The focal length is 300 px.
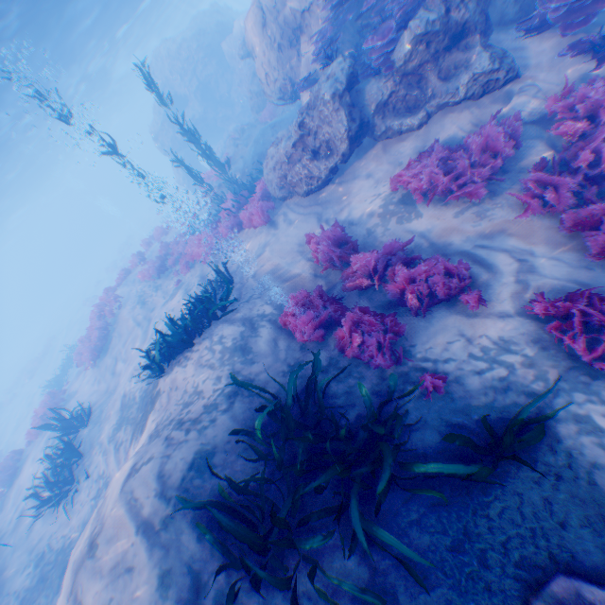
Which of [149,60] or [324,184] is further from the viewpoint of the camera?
[149,60]

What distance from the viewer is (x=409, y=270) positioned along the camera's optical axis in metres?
5.41

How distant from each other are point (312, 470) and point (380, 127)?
8.50 m

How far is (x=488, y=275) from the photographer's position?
5027mm

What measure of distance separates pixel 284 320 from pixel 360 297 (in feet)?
5.50

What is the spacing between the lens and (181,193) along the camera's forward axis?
40.3m

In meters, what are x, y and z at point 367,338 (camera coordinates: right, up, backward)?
(1.05, -0.59, -4.88)

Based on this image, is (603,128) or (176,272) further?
(176,272)

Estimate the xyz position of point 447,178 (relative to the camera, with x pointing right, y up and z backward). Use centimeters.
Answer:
(293, 251, -611)

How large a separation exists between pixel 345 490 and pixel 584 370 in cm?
315

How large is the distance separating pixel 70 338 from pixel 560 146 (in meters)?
39.1

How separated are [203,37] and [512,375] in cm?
3195

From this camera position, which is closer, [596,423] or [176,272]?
[596,423]

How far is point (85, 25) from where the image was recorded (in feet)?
63.7

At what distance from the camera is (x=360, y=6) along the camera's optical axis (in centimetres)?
903

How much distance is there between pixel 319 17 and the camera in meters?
9.73

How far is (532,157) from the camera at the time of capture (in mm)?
5969

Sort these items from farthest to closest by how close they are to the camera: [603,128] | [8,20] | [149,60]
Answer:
[149,60] > [8,20] > [603,128]

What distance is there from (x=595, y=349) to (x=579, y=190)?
10.3 feet

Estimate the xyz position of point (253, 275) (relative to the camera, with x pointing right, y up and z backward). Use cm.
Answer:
(-139, 77, -865)

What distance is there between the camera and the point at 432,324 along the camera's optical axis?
4926 millimetres

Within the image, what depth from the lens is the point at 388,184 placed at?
774cm

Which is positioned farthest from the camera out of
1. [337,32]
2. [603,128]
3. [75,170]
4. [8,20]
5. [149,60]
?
[75,170]
